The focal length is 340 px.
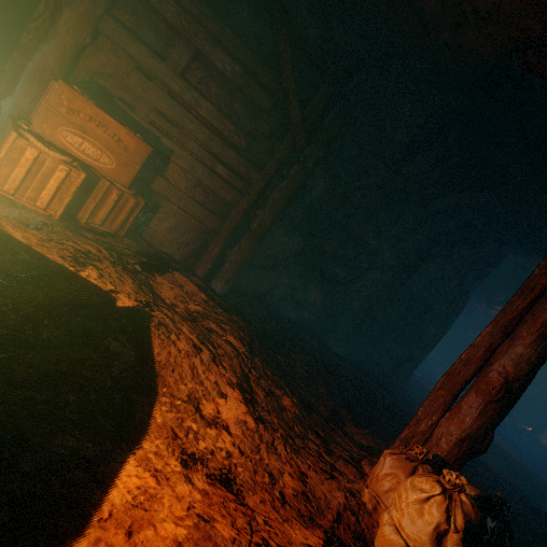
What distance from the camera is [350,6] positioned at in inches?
200

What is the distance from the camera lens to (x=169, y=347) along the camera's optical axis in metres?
2.76

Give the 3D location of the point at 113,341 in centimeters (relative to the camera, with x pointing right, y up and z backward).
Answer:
(-111, -48, -245)

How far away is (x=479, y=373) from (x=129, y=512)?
2.84 metres

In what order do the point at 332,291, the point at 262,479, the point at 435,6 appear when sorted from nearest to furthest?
the point at 262,479 < the point at 435,6 < the point at 332,291

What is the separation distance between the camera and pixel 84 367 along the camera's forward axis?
84.4 inches

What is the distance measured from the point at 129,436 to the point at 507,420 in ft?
85.2

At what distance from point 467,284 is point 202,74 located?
744 centimetres

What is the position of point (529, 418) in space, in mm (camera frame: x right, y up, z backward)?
(18223, -10318, -22849)

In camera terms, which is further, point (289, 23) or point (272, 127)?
point (272, 127)

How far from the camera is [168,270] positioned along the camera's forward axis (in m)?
4.61

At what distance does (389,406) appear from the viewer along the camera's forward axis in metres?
6.10

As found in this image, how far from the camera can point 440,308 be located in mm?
8319

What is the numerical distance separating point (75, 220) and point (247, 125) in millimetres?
3055

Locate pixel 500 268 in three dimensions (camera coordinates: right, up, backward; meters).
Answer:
(7.93, 0.16, -11.60)

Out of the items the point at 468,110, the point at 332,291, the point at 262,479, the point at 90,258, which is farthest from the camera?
the point at 332,291

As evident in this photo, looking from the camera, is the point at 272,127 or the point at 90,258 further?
the point at 272,127

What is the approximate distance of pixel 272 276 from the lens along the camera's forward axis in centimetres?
732

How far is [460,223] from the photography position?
768 cm

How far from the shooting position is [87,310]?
2557 millimetres

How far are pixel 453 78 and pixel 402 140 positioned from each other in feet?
5.08

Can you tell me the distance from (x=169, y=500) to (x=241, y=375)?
1644 millimetres

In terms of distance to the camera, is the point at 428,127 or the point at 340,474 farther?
the point at 428,127
